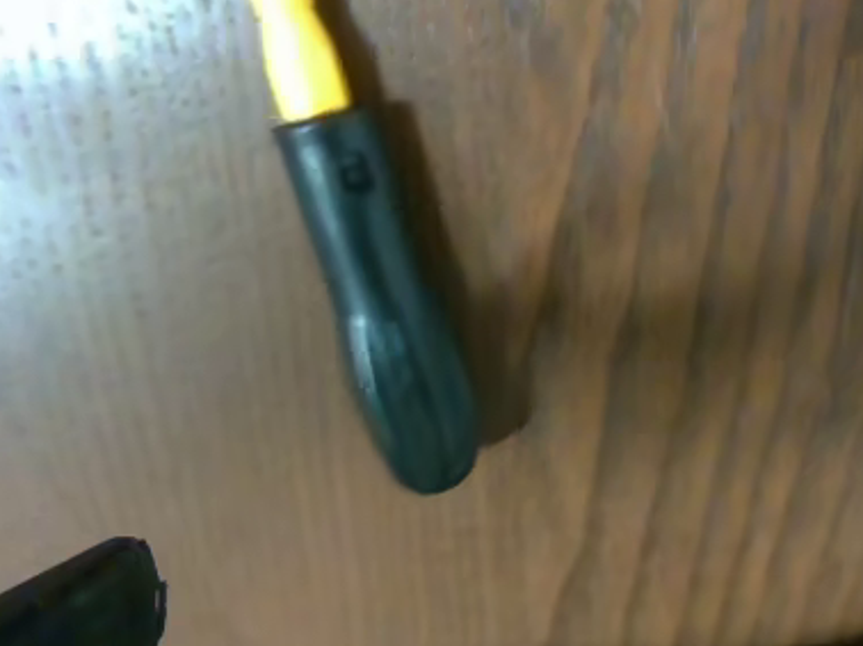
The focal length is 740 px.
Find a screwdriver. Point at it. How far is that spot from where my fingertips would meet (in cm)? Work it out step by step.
Where the fingertips would meet: pixel (517, 587), depth ≈ 9.5 cm
Screwdriver: pixel (405, 357), depth ≈ 13.8 cm
Forward = object depth − fingertip depth = 13.8 − 9.5 = 4.3 cm
Right of the fingertips ≈ -2.1 cm
Down from the fingertips ≈ -2.8 cm
Total distance = √(forward² + right² + down²) = √(4.3² + (-2.1)² + (-2.8)²) = 5.5 cm
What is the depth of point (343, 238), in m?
0.129
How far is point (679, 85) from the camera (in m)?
0.138
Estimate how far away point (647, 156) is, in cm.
14.3
